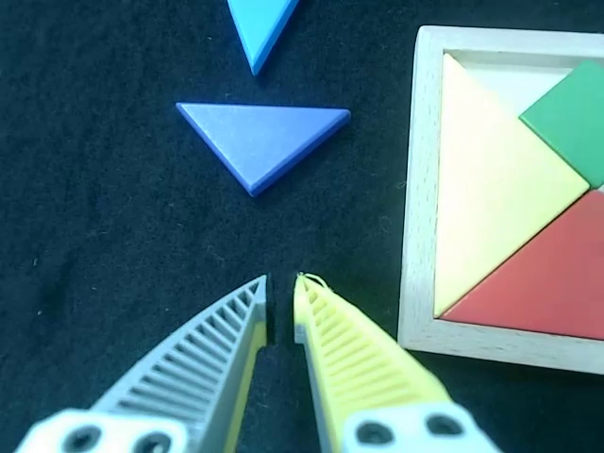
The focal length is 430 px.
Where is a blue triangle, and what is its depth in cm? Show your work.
Position in the image: (260, 141)
Edge pixels: (260, 193), (263, 106)
Apparent span = √((263 - 260)² + (193 - 106)²) = 87 px
Real span ≈ 3.2 cm
Distance from the camera = focal length · real span / apparent span = 430 · 3.2 / 87 = 15.8 cm
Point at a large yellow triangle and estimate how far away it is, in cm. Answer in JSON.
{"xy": [492, 178], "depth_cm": 14.8}
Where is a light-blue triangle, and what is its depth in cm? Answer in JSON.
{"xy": [260, 28], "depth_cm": 16.9}
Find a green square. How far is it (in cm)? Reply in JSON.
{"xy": [575, 117], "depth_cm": 15.1}
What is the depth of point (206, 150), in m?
0.164
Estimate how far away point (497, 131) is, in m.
0.152
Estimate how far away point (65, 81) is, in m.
0.178
